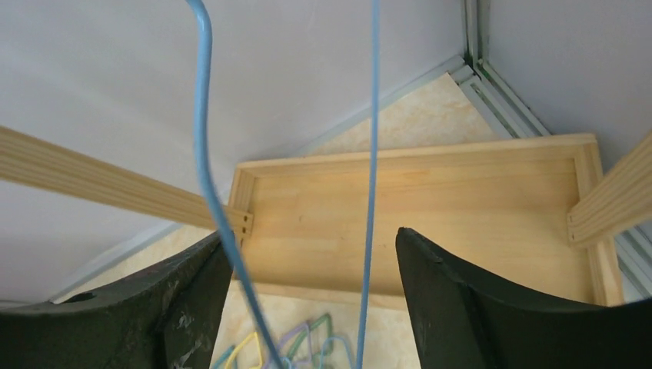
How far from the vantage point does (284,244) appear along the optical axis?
59.7 cm

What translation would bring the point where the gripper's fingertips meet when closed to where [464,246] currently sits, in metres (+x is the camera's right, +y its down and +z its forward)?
(0.203, 0.066, 0.329)

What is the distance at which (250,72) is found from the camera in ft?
1.686

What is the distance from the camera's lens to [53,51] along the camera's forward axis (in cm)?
40.0

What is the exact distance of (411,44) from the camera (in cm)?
56.6

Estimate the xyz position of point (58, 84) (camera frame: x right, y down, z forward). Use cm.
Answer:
(-35.4, -13.5, 43.3)

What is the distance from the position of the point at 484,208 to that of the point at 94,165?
1.681 ft

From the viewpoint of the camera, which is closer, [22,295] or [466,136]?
[466,136]

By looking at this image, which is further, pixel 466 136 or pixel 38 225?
pixel 38 225

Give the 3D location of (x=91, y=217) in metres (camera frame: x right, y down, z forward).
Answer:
(-0.475, 0.063, 0.667)

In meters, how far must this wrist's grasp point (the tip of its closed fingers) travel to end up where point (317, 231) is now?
0.434

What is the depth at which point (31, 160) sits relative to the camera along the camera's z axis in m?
0.324

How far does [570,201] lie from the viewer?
1.452 ft

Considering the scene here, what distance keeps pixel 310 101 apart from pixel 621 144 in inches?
17.60

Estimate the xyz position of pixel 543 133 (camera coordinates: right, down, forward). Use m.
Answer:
(0.340, -0.083, 0.514)

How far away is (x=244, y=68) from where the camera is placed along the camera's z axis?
0.505 metres

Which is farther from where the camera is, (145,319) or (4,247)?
(4,247)

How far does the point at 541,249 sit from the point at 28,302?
1136 mm

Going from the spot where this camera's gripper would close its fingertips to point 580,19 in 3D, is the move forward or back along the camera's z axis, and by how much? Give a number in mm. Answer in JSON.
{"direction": "forward", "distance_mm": 197}

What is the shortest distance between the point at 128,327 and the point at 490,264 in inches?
18.84

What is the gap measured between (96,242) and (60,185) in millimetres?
473

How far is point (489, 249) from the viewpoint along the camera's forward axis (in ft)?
1.519

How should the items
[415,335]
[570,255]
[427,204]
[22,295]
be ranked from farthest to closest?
[22,295] → [427,204] → [570,255] → [415,335]

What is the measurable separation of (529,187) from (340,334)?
1.157 ft

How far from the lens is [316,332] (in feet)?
1.719

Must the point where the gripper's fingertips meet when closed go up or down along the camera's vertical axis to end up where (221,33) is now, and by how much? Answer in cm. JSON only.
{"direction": "up", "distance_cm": 22.9}

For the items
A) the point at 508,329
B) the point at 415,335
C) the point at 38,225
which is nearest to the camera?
the point at 508,329
